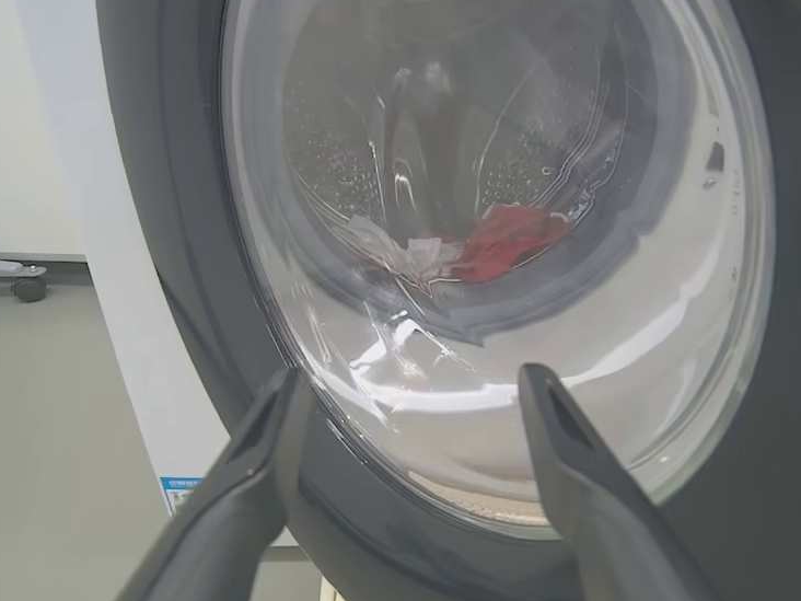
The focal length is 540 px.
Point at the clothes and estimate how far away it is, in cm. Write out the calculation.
Location: (509, 239)
Endpoints: (452, 268), (543, 211)
Size in the image = sqrt((543 - 452)^2 + (268 - 211)^2) = 107 px
Real size: about 8.8 cm
Depth = focal length * real size / size in the image = 540 * 8.8 / 107 = 44.4 cm
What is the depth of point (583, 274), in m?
0.43
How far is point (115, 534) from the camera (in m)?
0.57
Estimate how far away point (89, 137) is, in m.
0.34
